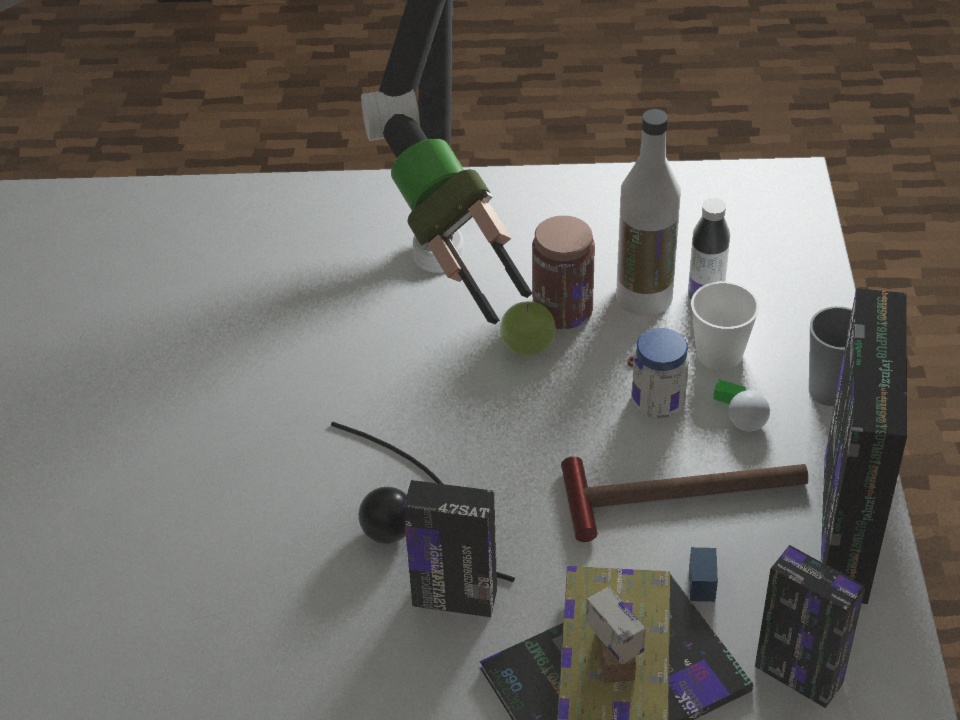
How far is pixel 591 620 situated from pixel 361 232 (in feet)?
2.579

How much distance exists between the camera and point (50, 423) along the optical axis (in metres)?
2.146

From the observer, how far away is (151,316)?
227.5cm

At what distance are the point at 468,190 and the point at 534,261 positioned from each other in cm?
35.9

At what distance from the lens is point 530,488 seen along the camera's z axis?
80.83 inches

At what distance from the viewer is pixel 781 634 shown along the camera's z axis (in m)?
1.799

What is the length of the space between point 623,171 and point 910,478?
88.7 cm

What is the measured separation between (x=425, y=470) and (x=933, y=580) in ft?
3.707

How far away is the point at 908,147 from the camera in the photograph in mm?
3588

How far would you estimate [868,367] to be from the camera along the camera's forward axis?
1.782 metres

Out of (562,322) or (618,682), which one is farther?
(562,322)

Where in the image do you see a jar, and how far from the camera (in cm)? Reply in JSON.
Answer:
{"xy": [564, 269], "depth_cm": 215.2}

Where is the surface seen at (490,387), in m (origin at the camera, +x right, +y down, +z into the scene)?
(0.013, 0.035, 2.169)

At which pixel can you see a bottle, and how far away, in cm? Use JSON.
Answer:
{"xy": [709, 246], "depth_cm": 218.5}

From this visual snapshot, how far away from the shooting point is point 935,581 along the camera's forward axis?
9.239ft

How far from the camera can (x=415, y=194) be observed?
1.848 metres

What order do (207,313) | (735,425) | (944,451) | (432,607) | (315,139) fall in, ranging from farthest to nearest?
(315,139)
(944,451)
(207,313)
(735,425)
(432,607)

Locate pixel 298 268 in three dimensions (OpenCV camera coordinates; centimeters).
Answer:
(-24.8, -12.5, 233.2)

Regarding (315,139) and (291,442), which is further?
(315,139)
